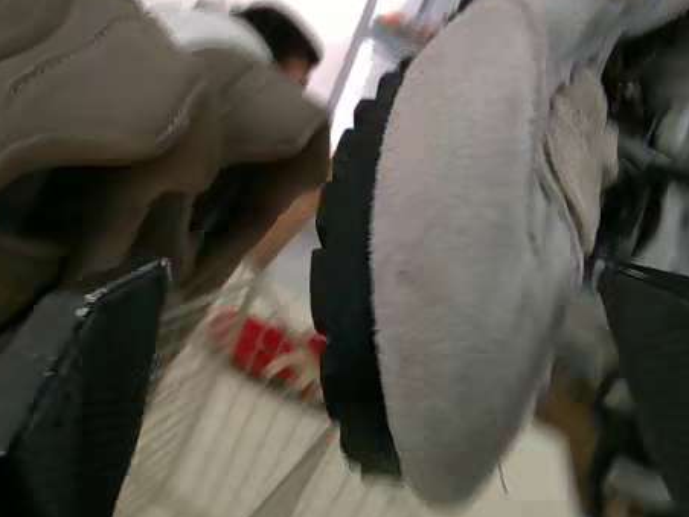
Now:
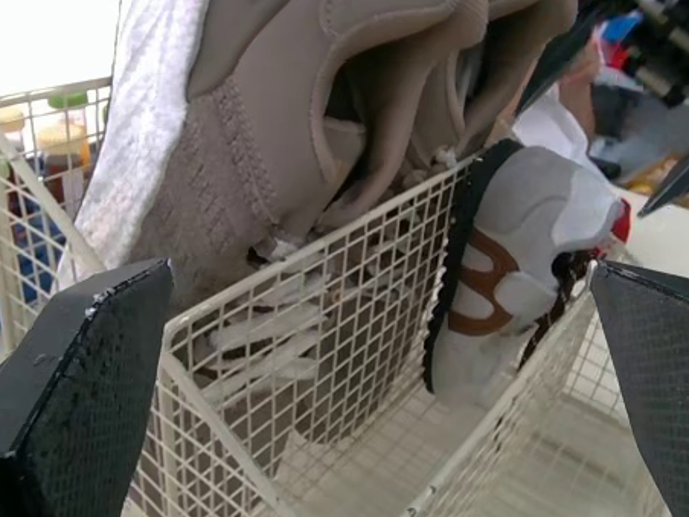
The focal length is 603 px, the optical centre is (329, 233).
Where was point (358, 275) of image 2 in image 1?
hidden
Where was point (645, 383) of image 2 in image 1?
on the gripper
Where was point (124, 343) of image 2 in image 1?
on the gripper
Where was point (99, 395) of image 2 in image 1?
on the gripper
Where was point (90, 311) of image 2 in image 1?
on the gripper
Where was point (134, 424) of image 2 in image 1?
on the gripper
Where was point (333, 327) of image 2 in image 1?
out of view
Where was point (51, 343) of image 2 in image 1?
on the gripper
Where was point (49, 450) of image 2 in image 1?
on the gripper
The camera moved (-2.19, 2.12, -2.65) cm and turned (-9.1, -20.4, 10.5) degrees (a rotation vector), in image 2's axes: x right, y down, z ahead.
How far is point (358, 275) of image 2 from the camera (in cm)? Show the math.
In image 1: hidden, so can't triangulate
Depth by eye ≈ 25.6 cm
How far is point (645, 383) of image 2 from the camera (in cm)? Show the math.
In image 1: it moves with the camera, so can't triangulate
Depth by eye ≈ 8.5 cm
